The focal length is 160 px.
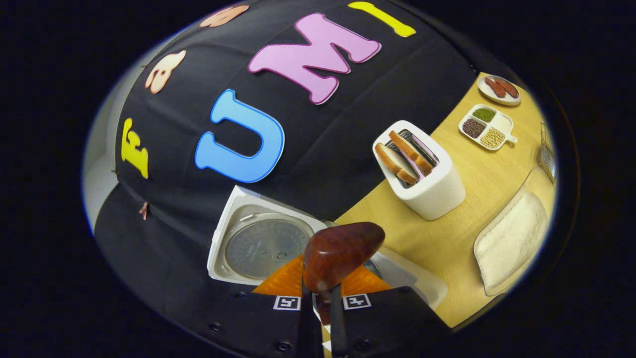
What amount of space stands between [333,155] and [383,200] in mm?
236

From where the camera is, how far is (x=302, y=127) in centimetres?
46.4

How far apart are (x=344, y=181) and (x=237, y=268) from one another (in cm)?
46.9

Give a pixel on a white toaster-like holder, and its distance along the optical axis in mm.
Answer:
(427, 184), 223 mm

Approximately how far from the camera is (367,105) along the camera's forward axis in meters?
0.437

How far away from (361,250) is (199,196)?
70.6 cm

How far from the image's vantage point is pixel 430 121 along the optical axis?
0.468 meters

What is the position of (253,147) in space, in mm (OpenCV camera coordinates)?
(-213, -127, 476)

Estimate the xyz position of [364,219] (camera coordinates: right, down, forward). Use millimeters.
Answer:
(155, 140, 516)

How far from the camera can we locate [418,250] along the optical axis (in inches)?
11.73

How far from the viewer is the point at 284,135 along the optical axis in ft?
1.545

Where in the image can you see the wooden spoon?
(343, 253)

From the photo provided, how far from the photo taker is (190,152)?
442 mm

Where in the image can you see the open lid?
[258, 243]

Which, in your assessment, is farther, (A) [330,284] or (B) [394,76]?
(B) [394,76]

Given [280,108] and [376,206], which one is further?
[376,206]

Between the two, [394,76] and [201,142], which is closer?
[394,76]

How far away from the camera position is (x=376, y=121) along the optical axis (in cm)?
47.1

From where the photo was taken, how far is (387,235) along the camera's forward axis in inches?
15.91

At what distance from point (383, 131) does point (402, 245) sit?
41.4cm
